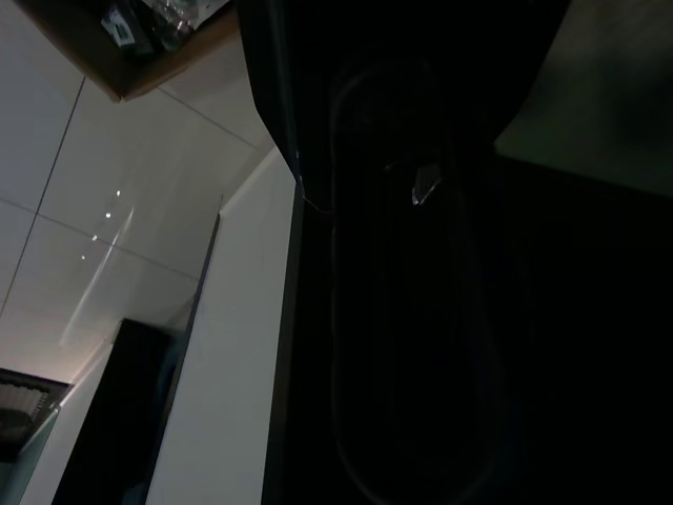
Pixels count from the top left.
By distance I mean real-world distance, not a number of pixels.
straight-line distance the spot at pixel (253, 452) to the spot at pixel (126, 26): 607 mm
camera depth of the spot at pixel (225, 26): 585 mm
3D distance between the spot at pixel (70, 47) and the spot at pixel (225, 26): 217 mm
